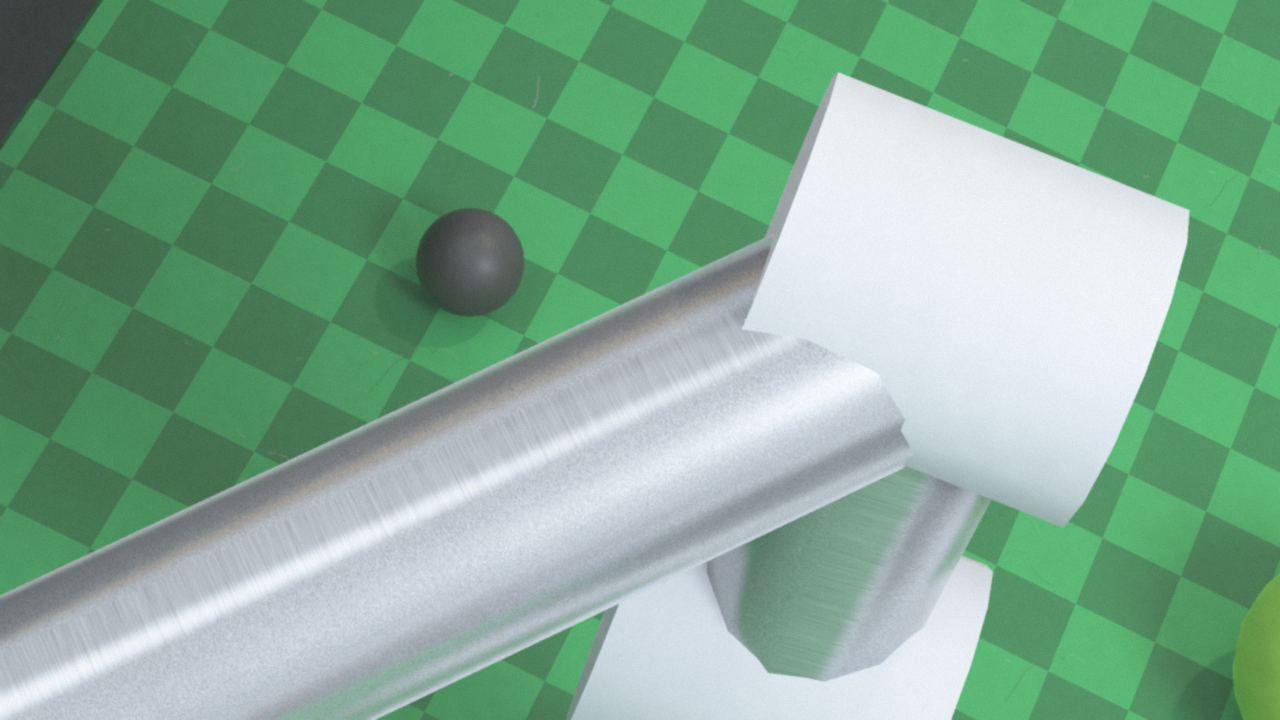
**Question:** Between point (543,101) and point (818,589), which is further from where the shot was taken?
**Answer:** Point (543,101).

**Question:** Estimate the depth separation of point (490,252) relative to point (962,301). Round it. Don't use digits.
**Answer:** Thirty-six centimetres.

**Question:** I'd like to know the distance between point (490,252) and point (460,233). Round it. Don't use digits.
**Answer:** One centimetre.

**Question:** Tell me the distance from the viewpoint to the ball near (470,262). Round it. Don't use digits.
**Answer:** One hundred twenty-two centimetres.

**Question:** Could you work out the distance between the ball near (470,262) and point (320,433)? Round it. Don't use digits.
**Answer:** Seven centimetres.

